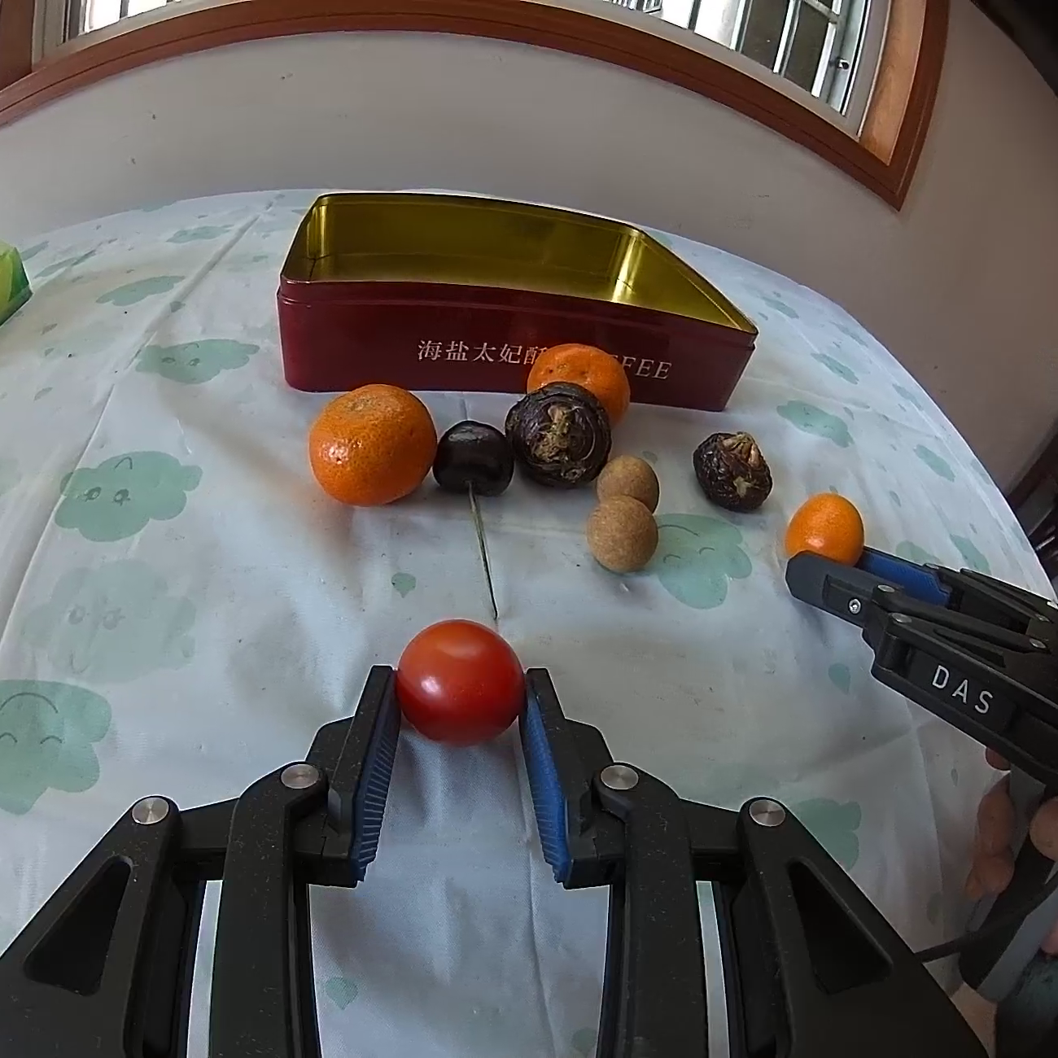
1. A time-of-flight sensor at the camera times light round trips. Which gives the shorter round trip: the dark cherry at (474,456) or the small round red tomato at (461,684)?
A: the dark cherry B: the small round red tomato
B
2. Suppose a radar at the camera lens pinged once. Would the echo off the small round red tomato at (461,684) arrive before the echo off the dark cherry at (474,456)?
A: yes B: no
A
